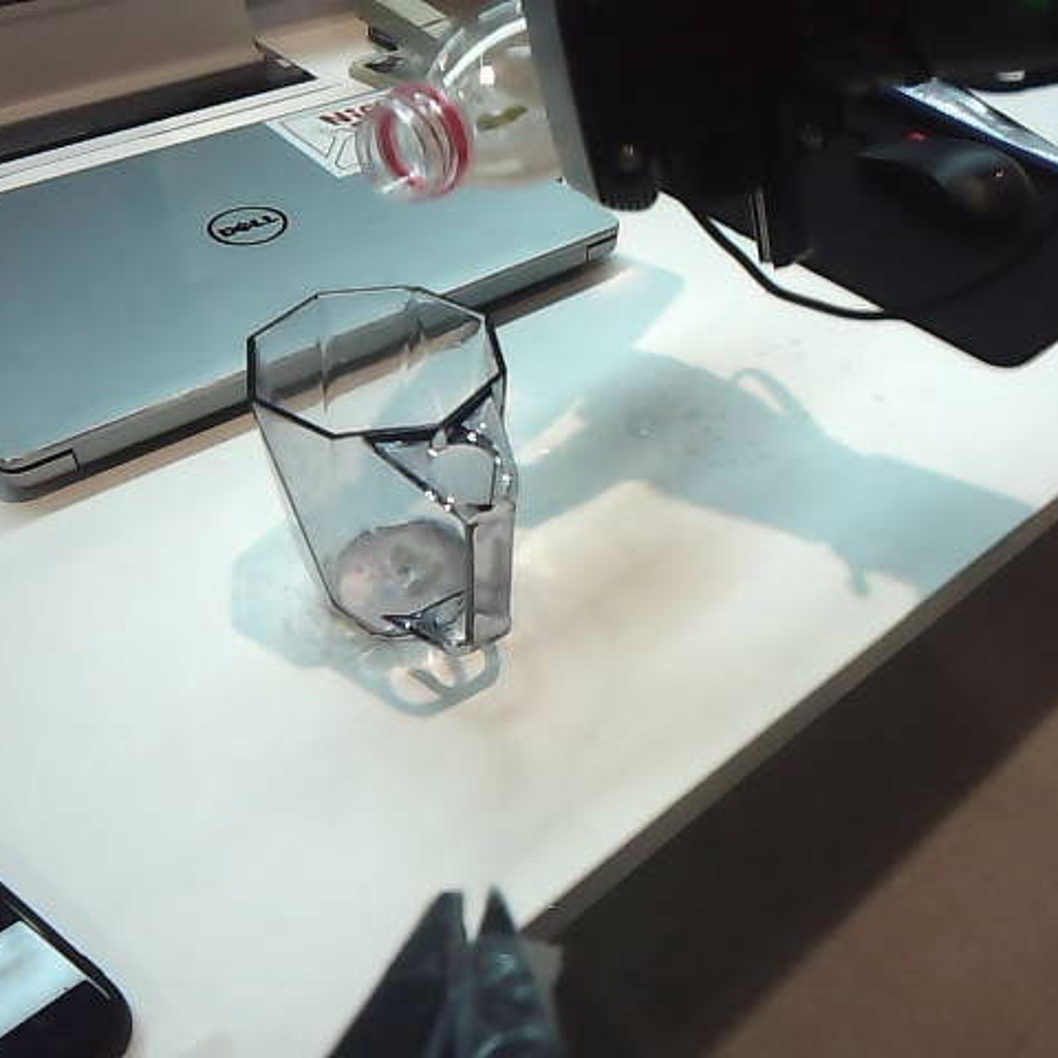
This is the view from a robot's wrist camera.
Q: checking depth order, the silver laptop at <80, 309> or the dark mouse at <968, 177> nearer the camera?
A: the silver laptop
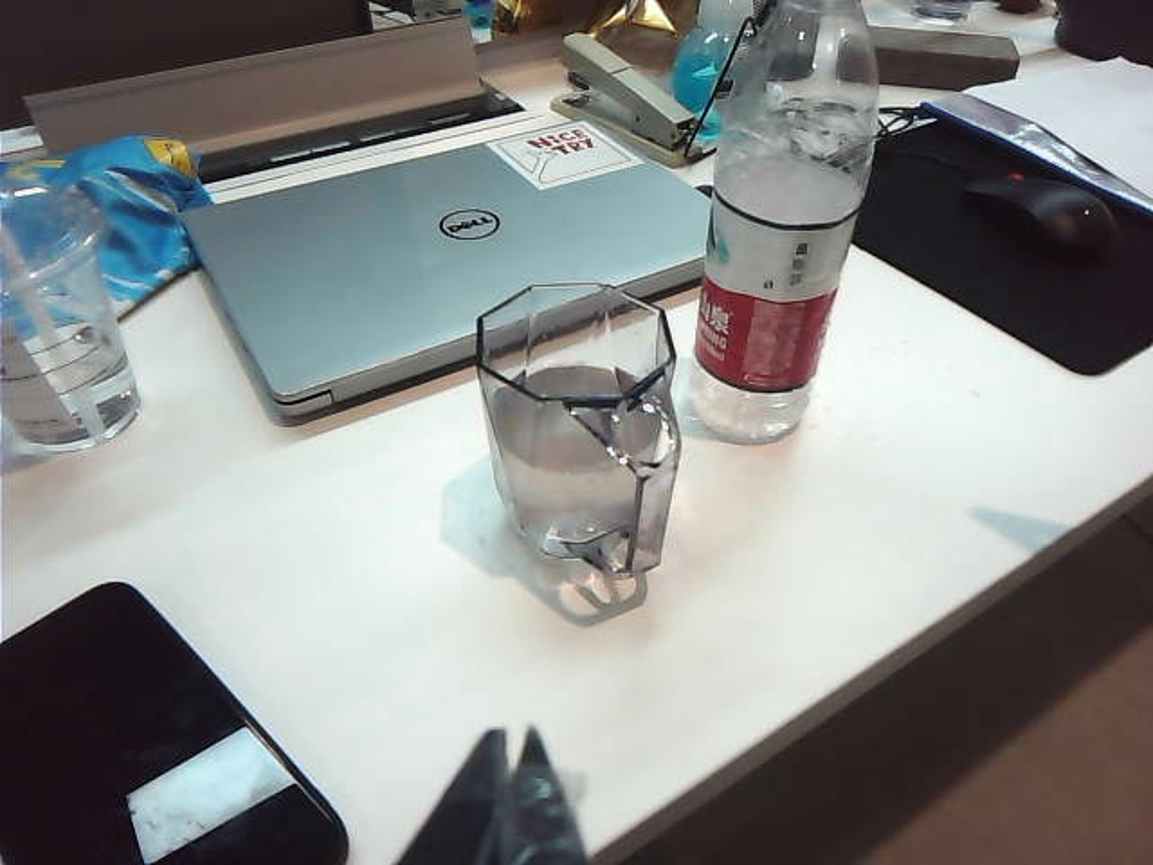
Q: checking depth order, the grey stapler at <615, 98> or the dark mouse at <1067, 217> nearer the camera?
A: the dark mouse
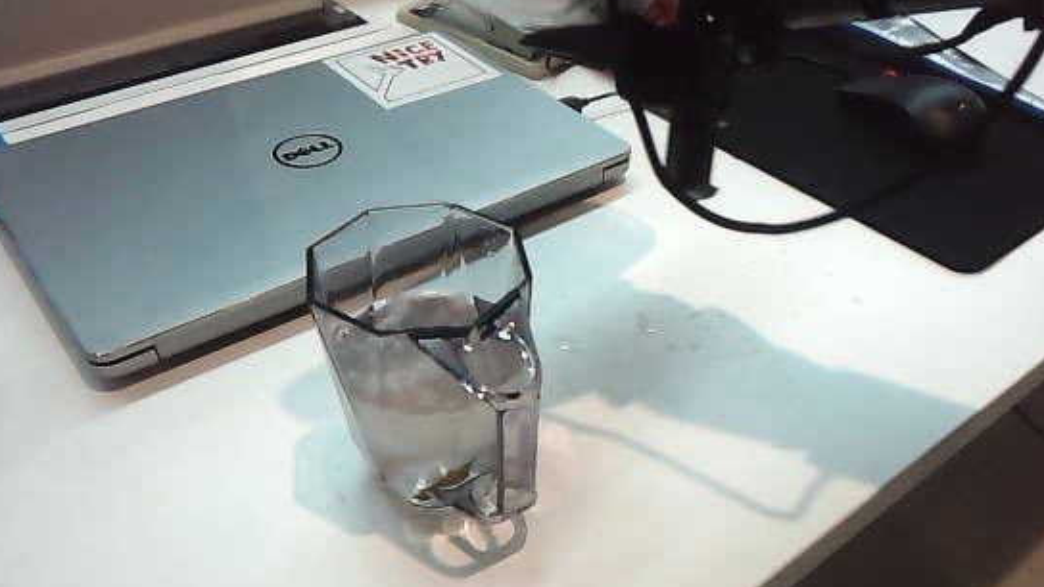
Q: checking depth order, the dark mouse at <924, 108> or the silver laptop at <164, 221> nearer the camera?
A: the silver laptop
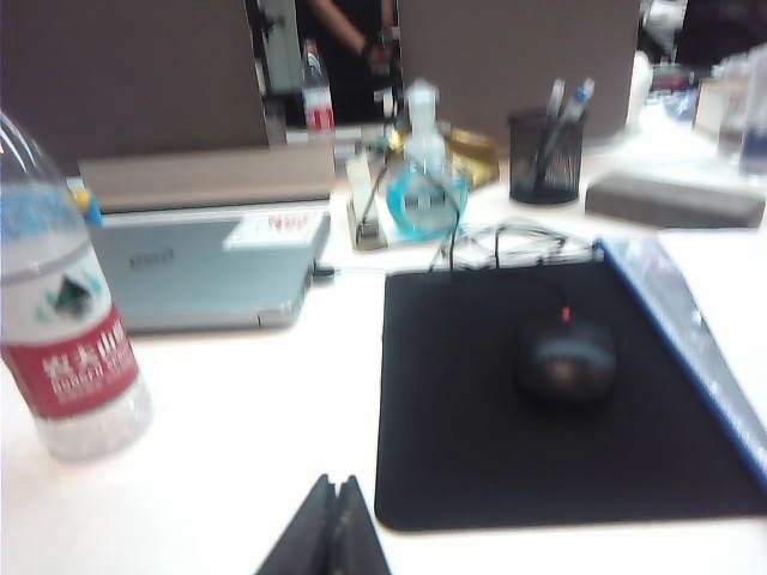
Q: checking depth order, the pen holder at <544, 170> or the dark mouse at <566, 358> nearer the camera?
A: the dark mouse
